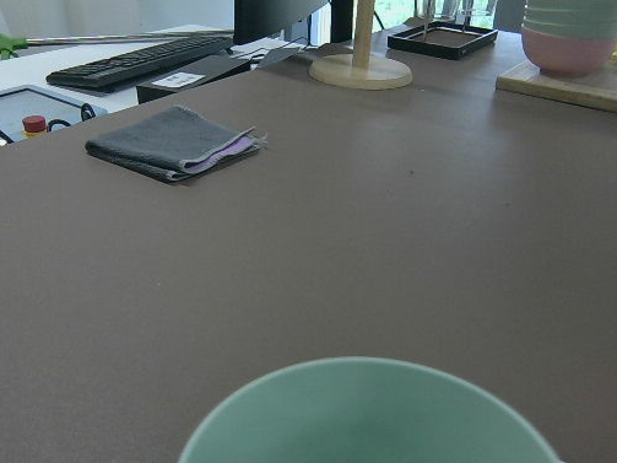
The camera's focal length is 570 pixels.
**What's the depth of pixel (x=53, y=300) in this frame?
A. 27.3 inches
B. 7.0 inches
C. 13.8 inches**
C.

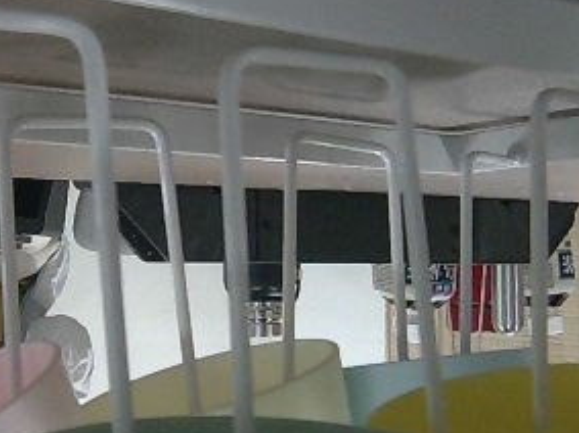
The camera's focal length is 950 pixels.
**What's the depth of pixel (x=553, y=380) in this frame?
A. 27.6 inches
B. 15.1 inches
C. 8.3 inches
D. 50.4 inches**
C.

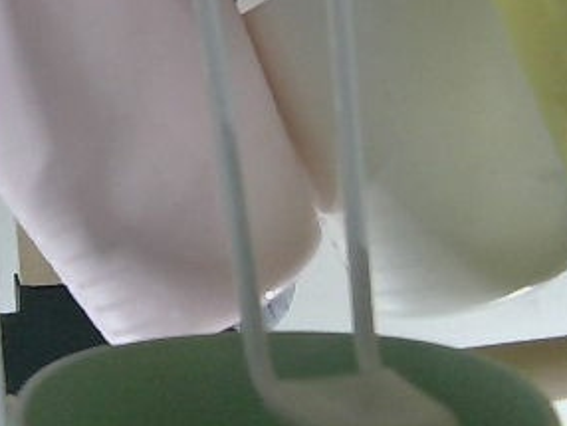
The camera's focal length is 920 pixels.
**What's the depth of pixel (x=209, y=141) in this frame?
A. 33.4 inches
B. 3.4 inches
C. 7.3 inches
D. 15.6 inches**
C.

